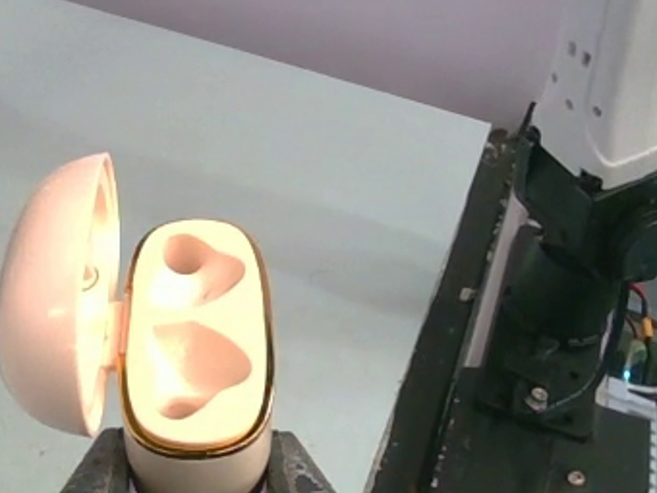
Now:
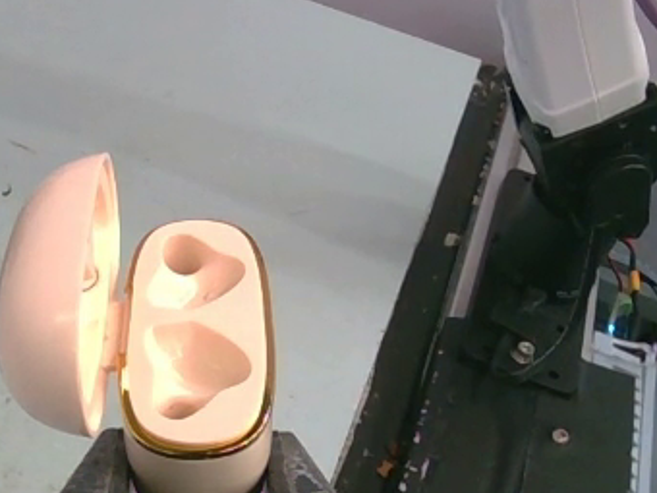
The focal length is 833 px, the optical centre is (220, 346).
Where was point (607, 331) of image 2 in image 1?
[622, 377]
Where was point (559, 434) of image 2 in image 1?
[575, 476]
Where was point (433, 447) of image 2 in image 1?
[450, 491]
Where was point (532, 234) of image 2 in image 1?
[540, 285]
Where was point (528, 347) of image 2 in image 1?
[541, 393]
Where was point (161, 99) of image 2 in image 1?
[184, 171]
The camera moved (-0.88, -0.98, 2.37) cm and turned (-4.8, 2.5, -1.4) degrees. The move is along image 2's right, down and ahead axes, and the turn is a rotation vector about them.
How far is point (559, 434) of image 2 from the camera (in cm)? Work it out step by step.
Same point in image 1: (575, 476)
Lens distortion: small
Corrected for the turn = (575, 476) rotated by (4.8, -2.5, 1.4) degrees = (527, 412)
Shift in x = 527 - 559 = -32 px
Pixels from centre = 527 - 220 = 307 px
Depth = (focal length * move right - pixels from centre * move ahead) / shift = (833 * (-0.88) - 307 * 2.37) / (-32) = (-733.04 - 727.59) / (-32) = -1460.63 / (-32) = 45.6 cm
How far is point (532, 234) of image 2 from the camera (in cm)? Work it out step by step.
Same point in image 1: (540, 285)
Lens distortion: small
Corrected for the turn = (540, 285) rotated by (4.8, -2.5, 1.4) degrees = (504, 223)
Shift in x = 504 - 532 = -28 px
Pixels from centre = 504 - 220 = 284 px
Depth = (focal length * move right - pixels from centre * move ahead) / shift = (833 * (-0.88) - 284 * 2.37) / (-28) = (-733.04 - 673.08) / (-28) = -1406.12 / (-28) = 50.2 cm
